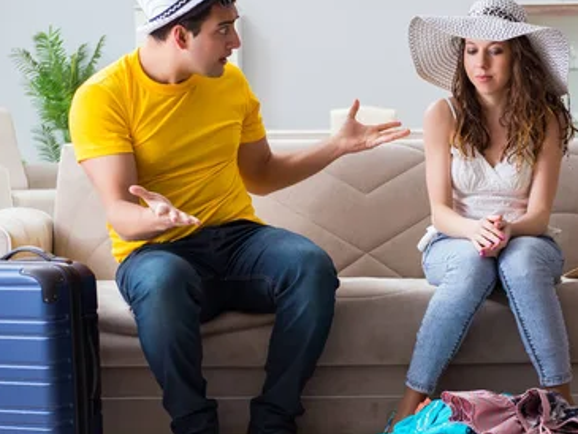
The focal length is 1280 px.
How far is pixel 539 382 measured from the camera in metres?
2.90

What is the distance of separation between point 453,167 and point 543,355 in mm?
559

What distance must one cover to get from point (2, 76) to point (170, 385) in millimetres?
6603

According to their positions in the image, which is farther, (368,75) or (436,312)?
(368,75)

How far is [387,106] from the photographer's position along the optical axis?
8.77 meters

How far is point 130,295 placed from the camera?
9.29ft

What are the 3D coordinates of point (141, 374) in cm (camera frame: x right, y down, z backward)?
(-34, 36, -296)

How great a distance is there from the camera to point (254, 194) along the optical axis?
332 centimetres

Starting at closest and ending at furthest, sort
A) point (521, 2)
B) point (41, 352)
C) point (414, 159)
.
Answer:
1. point (41, 352)
2. point (414, 159)
3. point (521, 2)

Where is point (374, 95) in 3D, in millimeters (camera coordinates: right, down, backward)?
(586, -830, -8805)

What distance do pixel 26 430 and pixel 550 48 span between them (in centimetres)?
149

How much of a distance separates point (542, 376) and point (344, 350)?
451 mm

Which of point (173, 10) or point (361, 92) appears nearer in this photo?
point (173, 10)

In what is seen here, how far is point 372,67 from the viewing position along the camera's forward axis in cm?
879

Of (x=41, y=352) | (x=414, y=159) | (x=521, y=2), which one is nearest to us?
(x=41, y=352)

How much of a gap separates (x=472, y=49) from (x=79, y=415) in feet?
4.09

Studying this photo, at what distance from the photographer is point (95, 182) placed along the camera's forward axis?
2.93 meters

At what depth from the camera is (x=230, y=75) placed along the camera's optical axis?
318 cm

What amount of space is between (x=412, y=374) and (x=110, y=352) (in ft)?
2.27

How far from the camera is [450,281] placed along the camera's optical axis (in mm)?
2829

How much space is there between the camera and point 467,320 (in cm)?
278

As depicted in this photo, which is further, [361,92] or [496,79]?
[361,92]

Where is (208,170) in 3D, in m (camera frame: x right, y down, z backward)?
(-0.19, -0.11, -3.06)
